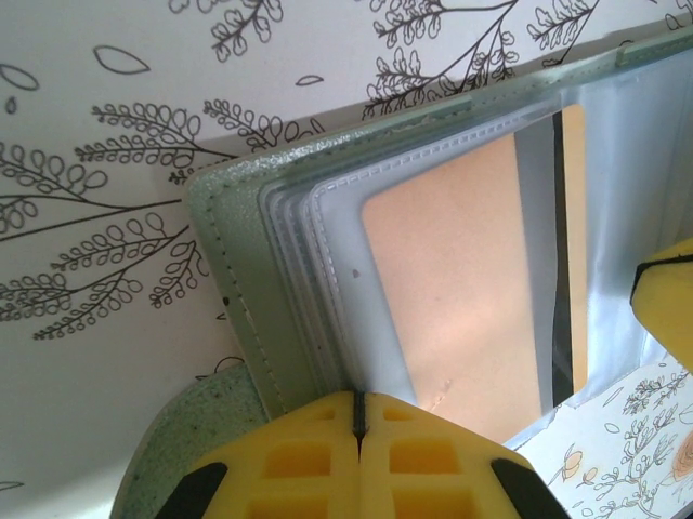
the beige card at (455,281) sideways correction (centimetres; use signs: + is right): 2.1
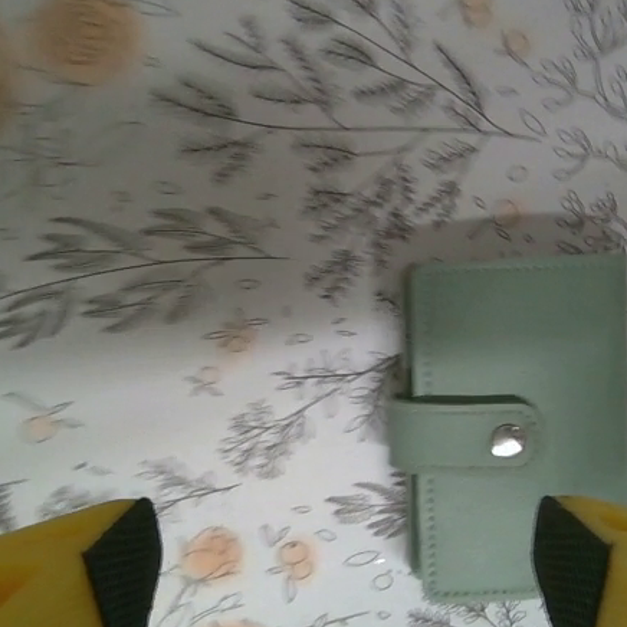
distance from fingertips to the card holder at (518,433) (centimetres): 8.5
